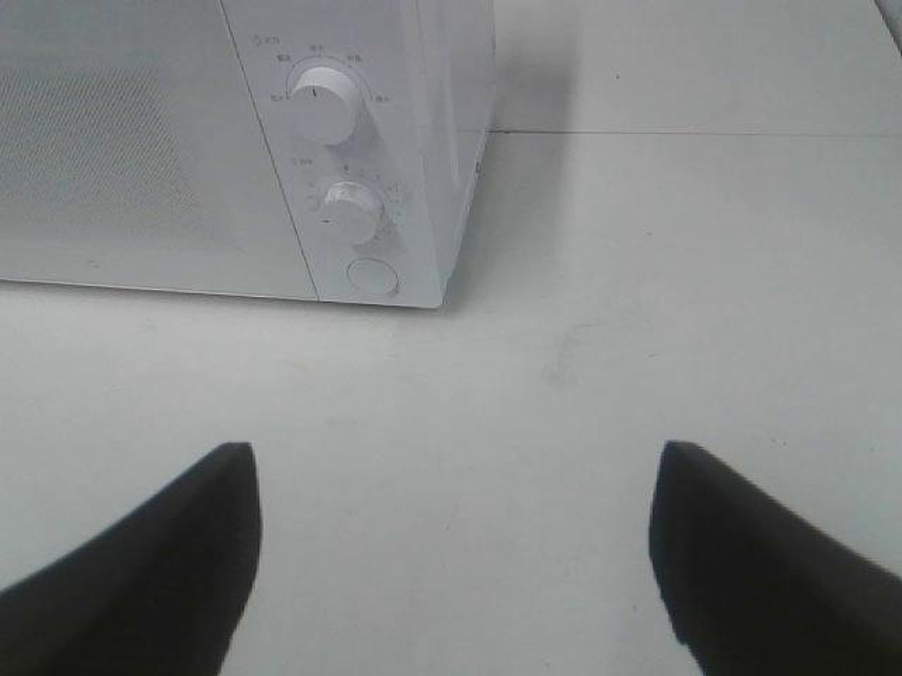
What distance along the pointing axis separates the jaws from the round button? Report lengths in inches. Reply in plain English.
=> 14.2 inches ahead.
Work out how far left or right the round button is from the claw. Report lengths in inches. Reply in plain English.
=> About 1.8 inches left, I think.
